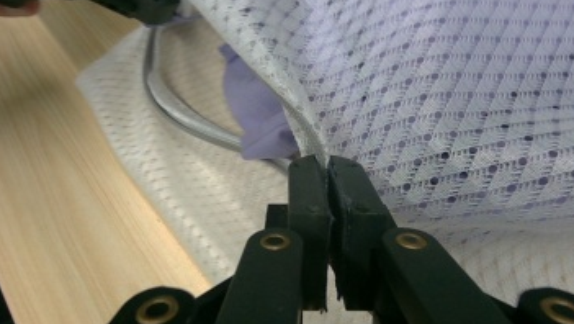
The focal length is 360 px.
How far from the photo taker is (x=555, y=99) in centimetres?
17.5

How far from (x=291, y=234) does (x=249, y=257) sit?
0.011 m

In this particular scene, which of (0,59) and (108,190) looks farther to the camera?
(0,59)

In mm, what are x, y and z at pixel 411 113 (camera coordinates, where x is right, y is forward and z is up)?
(59, 168, 23)

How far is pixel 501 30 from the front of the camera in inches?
7.22

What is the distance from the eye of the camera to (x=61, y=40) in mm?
275

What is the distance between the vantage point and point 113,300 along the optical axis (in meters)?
0.188

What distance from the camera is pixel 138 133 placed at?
0.730 ft

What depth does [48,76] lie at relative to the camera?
0.264 metres

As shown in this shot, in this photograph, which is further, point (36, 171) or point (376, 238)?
point (36, 171)

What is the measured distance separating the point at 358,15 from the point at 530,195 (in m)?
0.119

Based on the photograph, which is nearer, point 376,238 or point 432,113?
point 376,238

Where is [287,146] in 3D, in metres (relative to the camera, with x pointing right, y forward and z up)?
(0.000, 0.183, 0.008)

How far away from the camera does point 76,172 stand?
0.738ft

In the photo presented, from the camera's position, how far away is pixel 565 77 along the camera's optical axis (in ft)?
0.581

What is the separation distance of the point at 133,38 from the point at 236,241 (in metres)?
0.168

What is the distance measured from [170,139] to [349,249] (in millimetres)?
164

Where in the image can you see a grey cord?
(172, 107)
